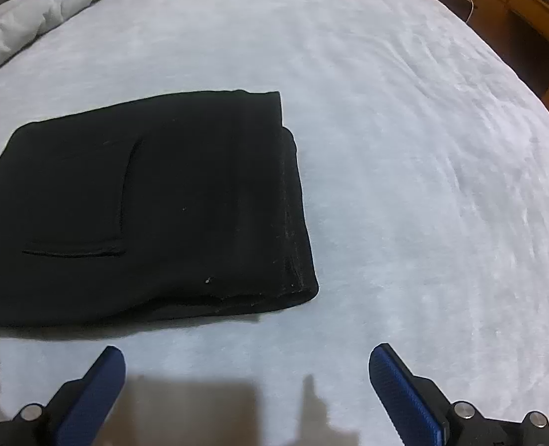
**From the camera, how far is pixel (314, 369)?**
About 17.6cm.

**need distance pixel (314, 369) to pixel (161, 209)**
About 13.8cm.

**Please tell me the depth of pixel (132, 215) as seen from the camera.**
About 17.6cm.

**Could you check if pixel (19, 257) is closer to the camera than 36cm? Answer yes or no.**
Yes.

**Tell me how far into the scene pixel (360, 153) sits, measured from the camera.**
About 27.8cm.

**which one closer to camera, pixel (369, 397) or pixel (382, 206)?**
Pixel (369, 397).

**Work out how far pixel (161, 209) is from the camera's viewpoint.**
About 17.6cm.

